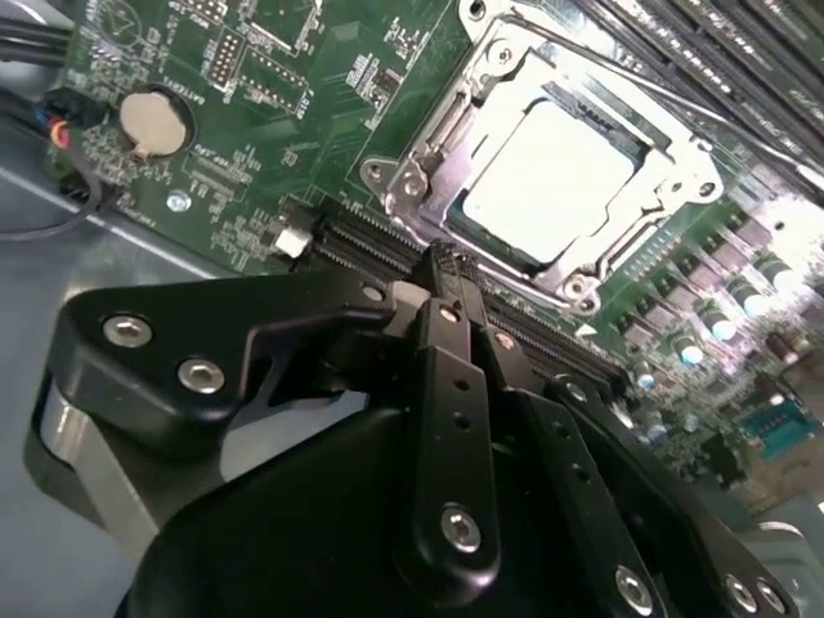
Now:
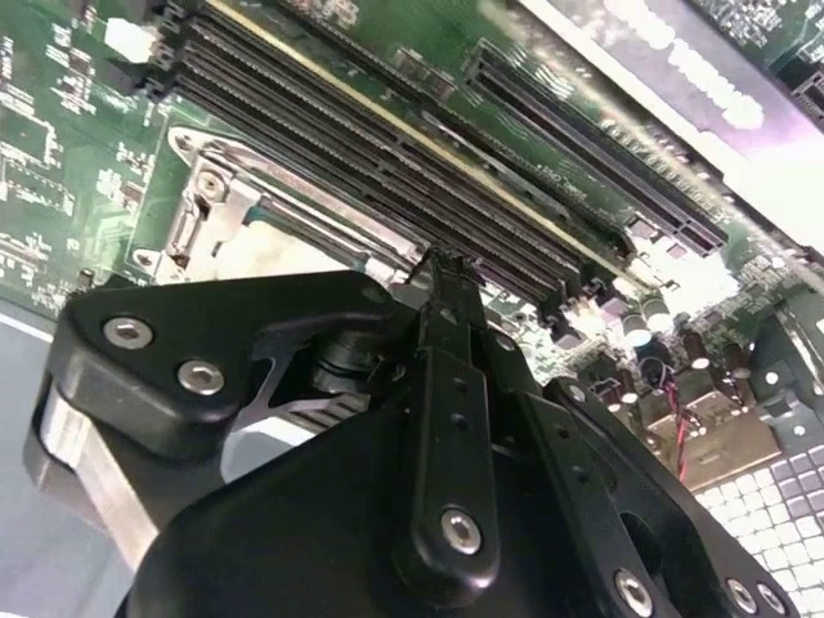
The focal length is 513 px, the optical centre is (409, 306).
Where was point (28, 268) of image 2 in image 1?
[222, 196]
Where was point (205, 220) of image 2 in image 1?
[478, 107]
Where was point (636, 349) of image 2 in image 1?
out of view
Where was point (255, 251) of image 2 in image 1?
[526, 145]
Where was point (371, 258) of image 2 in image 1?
[653, 149]
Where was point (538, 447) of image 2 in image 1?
on the gripper
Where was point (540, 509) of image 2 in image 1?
on the gripper
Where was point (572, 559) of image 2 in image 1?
on the gripper
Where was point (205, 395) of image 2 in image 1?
on the gripper
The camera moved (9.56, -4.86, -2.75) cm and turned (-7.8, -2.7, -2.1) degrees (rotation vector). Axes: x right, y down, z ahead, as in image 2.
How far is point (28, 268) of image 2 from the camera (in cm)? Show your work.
Same point in image 1: (222, 196)
Lens distortion: small
Without the rotation = (222, 196) rotated by (7.8, 2.7, 2.1) degrees = (248, 116)
Shift in x = 248 - 28 = 220 px
Pixels from centre = 248 - 409 = -161 px
Depth = (focal length * move right - pixels from centre * move ahead) / shift = (513 * 9.56 - (-161) * (-2.75)) / 220 = (4904.28 - 442.75) / 220 = 4461.53 / 220 = 20.3 cm
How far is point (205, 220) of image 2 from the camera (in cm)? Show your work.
Same point in image 1: (478, 107)
Lens distortion: small
Without the rotation = (478, 107) rotated by (7.8, 2.7, 2.1) degrees = (517, 23)
Shift in x = 517 - 205 = 312 px
Pixels from centre = 517 - 409 = 108 px
Depth = (focal length * move right - pixels from centre * move ahead) / shift = (513 * 9.56 - 108 * (-2.75)) / 312 = (4904.28 - (-297)) / 312 = 5201.28 / 312 = 16.7 cm
